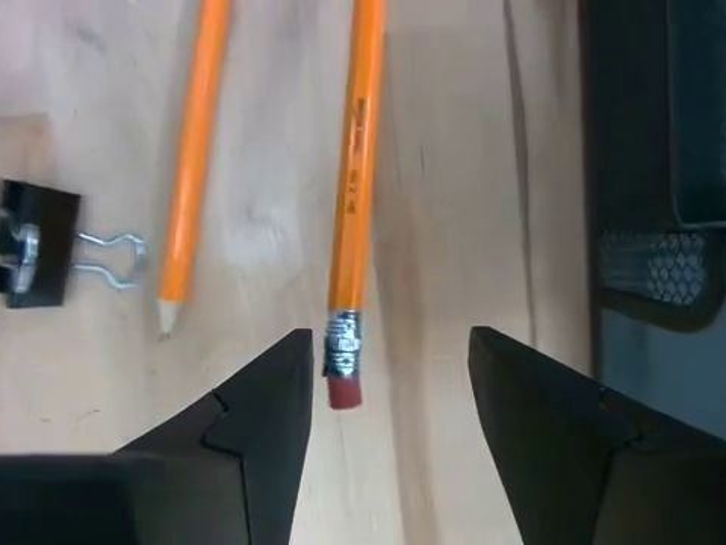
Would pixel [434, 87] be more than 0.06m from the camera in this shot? yes
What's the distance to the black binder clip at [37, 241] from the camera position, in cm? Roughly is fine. 13
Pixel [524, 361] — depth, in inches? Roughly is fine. 3
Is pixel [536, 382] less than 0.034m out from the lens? no
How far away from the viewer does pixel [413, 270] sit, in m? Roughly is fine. 0.14
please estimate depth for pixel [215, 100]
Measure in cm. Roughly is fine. 14
